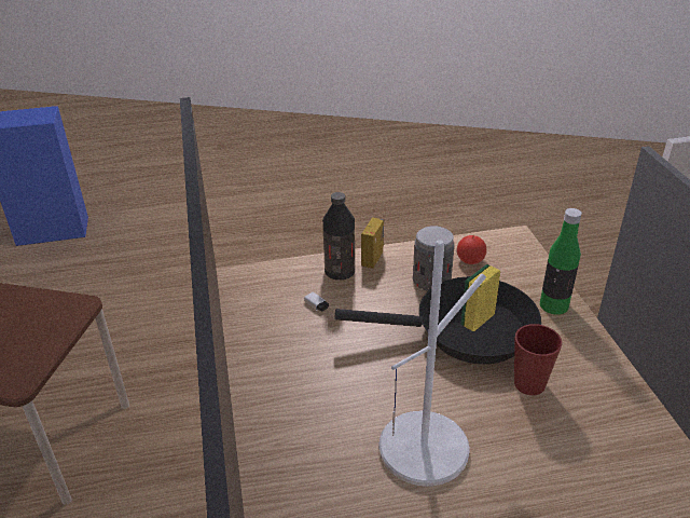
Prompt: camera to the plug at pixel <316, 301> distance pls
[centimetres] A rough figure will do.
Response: 149

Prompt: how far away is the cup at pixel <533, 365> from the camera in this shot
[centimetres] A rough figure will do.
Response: 124

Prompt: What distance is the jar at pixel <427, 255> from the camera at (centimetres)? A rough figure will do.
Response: 148

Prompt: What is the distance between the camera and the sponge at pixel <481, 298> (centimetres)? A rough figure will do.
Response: 112

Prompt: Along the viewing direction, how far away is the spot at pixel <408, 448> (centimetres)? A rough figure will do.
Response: 118

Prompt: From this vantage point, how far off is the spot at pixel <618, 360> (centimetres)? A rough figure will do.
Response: 136

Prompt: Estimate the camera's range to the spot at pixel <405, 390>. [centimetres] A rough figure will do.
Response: 131

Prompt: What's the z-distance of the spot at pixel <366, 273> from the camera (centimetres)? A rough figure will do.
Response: 159

